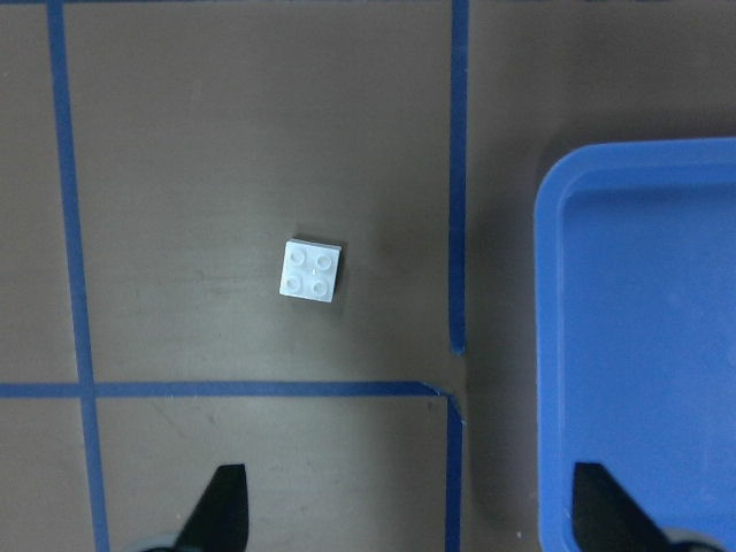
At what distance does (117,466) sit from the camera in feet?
1.179

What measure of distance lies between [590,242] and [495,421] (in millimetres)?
130

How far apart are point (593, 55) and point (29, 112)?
1.120 ft

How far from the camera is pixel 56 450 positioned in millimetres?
358

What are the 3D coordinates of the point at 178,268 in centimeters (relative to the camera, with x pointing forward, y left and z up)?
(33.8, 12.3, 0.4)

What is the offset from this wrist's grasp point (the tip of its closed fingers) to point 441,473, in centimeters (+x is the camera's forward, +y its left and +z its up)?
(19.5, -3.4, -7.4)

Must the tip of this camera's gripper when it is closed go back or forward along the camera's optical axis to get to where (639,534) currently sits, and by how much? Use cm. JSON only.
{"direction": "back", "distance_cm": 5.0}

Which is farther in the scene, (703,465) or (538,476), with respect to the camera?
(703,465)

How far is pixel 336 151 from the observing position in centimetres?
32.5

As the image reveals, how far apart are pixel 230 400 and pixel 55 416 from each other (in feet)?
0.389

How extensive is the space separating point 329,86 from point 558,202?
0.492ft

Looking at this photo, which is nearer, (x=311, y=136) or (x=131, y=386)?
(x=311, y=136)

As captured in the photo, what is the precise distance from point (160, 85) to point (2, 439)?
259 millimetres

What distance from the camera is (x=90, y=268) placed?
33.9cm

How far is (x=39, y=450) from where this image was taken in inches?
14.10

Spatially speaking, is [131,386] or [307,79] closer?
[307,79]

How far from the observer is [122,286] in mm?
340

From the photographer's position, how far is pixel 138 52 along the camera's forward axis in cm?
31.7

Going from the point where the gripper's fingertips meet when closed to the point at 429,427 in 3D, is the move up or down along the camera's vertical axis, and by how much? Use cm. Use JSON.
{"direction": "down", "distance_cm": 4.2}

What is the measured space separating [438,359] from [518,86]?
17.4 cm

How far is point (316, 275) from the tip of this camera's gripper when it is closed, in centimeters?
17.9

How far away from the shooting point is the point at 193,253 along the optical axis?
0.336 metres

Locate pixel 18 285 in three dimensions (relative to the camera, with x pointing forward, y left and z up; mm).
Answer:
(341, 228, -7)

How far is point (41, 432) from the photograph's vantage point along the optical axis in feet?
1.169

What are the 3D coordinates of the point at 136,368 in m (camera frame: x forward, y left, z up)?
(0.348, 0.155, -0.061)
